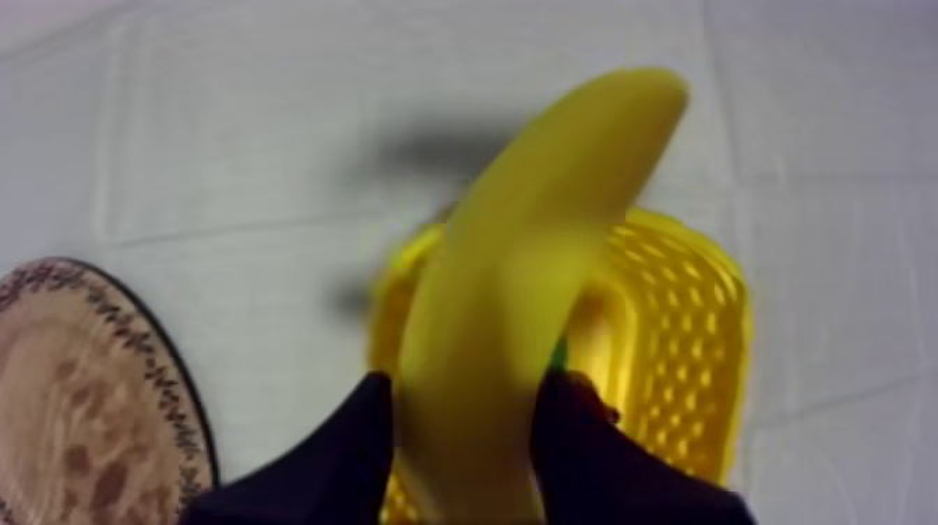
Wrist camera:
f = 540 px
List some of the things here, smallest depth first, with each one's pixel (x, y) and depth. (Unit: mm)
- yellow plastic basket: [662, 330], 308 mm
- brown patterned plate: [102, 422], 325 mm

